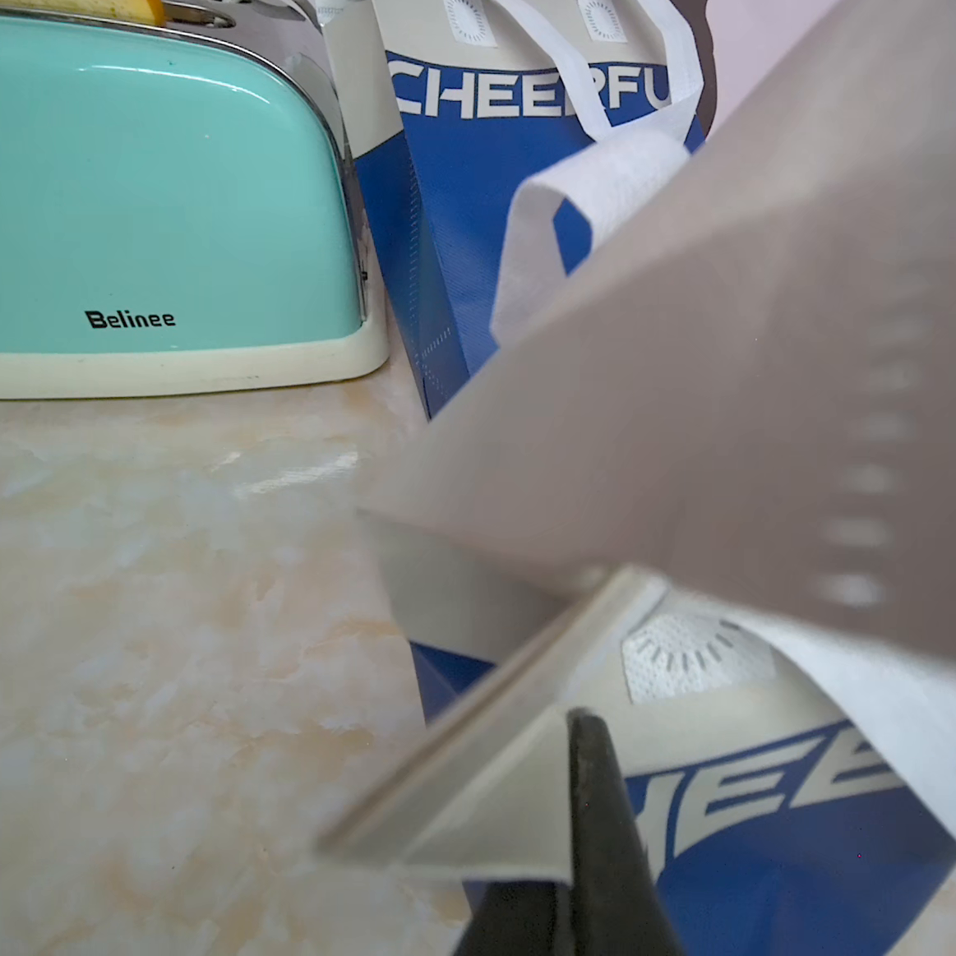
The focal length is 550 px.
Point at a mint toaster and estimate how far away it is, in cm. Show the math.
Pixel: (74, 190)
Opposite edges: (76, 16), (76, 396)
Apparent size = 396 - 16 = 380 px
Physical size ≈ 19.1 cm
Depth = focal length × physical size / apparent size = 550 × 19.1 / 380 = 27.6 cm
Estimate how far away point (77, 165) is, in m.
0.267
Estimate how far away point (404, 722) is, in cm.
25.0
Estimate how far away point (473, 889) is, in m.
0.130
